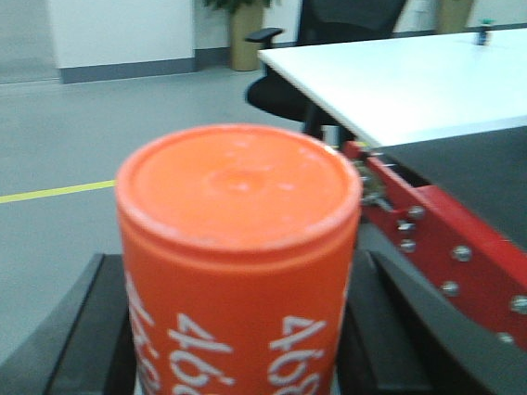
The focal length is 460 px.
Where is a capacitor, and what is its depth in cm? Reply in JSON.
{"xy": [238, 219], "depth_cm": 7.5}
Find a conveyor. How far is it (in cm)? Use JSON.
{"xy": [481, 173], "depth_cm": 67.4}
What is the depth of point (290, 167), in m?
0.089
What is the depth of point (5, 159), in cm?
263.1
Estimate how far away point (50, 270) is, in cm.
181.2
